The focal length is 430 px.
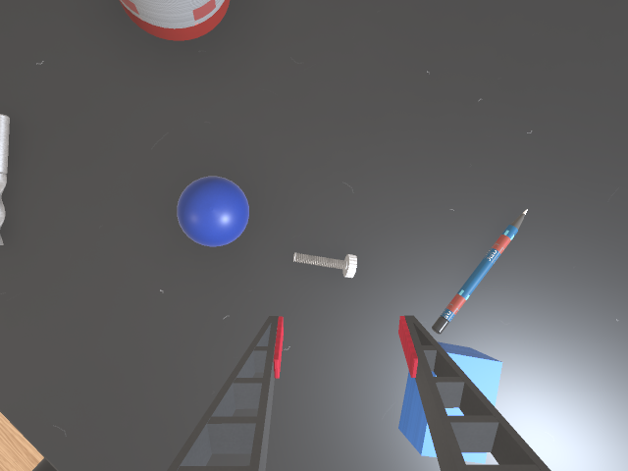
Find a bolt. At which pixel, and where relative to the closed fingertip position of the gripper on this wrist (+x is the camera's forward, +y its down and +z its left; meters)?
[330, 262], offset (0.107, -0.016, 0.000)

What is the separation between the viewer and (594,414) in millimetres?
301

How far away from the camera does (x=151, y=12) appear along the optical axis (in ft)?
0.748

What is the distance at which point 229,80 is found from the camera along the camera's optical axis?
263 mm

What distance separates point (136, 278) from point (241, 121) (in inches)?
4.49

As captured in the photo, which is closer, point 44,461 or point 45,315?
point 45,315

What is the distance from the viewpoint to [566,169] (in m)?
0.301

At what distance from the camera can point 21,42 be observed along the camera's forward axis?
0.244 metres

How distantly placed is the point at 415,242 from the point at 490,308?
70 mm

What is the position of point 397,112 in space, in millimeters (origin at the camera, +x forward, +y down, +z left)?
(281, -81, -55)

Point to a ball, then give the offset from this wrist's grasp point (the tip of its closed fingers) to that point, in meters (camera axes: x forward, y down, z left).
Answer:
(213, 211), offset (0.067, -0.045, 0.062)

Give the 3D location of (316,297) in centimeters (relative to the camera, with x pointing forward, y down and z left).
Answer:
(27.0, 3.9, -0.2)

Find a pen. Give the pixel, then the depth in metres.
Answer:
(477,275), 0.281 metres

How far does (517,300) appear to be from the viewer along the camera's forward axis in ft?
0.961

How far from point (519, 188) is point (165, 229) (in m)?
0.237

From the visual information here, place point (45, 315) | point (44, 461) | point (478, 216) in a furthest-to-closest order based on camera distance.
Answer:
point (44, 461), point (478, 216), point (45, 315)

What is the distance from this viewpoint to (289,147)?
0.269 m

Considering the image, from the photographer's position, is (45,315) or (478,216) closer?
(45,315)

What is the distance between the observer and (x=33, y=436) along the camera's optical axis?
0.241 m

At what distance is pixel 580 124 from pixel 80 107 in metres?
0.331
